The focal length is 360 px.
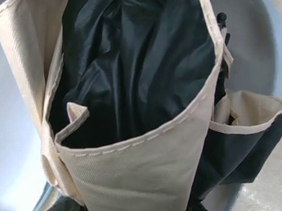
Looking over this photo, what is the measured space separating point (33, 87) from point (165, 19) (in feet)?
0.137

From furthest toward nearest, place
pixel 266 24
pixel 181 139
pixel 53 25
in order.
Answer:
pixel 266 24, pixel 53 25, pixel 181 139

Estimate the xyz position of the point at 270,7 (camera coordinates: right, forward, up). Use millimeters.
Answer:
(57, 154, 43)

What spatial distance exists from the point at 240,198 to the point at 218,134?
4.16 inches

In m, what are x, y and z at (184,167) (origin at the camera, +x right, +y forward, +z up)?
(0.010, 0.087, -0.015)

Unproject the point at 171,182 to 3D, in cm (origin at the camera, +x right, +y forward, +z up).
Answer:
(0.7, 8.8, -1.9)

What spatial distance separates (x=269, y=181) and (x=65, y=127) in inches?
4.98

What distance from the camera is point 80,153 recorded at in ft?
0.284

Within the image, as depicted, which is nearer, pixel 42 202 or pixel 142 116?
pixel 142 116

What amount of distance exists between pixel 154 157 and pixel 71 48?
0.141 ft

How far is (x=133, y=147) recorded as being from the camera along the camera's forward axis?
83mm

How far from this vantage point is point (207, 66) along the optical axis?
8.7 cm

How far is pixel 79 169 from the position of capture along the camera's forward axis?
8.9cm

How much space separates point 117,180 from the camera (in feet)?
0.289

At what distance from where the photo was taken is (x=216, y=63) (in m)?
0.085

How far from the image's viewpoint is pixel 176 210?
0.096 m

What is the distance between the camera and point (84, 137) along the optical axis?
97 millimetres

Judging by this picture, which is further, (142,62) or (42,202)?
(42,202)

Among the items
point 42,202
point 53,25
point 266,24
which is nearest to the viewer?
point 53,25

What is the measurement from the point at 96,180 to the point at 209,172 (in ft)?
0.120

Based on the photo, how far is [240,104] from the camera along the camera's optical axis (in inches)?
4.25
